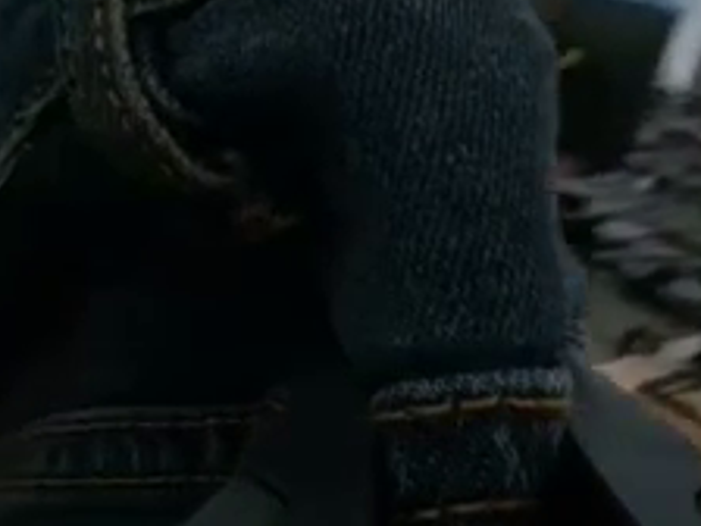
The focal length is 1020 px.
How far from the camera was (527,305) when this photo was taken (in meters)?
0.092

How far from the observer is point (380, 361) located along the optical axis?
0.089m

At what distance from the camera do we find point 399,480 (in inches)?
3.35

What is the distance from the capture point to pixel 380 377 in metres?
0.089

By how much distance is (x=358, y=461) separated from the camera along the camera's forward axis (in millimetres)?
77

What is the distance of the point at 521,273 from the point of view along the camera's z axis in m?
0.094

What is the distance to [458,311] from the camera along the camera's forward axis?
0.299 feet

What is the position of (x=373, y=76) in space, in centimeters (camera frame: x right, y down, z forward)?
(0.2, -1.9, 10.3)

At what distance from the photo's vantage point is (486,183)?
99 mm

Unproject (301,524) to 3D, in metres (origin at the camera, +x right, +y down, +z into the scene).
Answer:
(-0.003, 0.017, 0.067)

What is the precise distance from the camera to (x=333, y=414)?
8.6 cm
